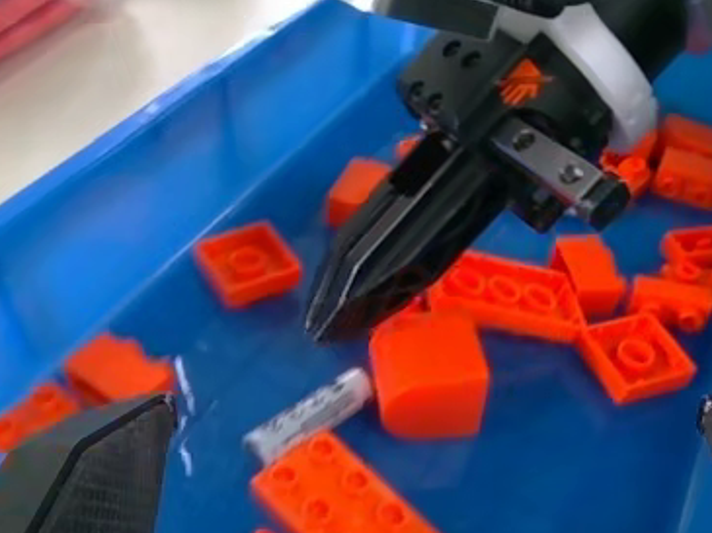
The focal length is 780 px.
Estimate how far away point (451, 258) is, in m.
0.23
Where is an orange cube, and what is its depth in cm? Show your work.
Position in the image: (432, 369)
Endpoints: (429, 315), (429, 438)
Span in the image = 438 − 315 = 123 px
True span ≈ 4.0 cm
Distance = focal length × true span ÷ span in the image = 780 × 4.0 ÷ 123 = 25.4 cm
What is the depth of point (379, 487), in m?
0.22
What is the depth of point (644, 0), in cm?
22.1
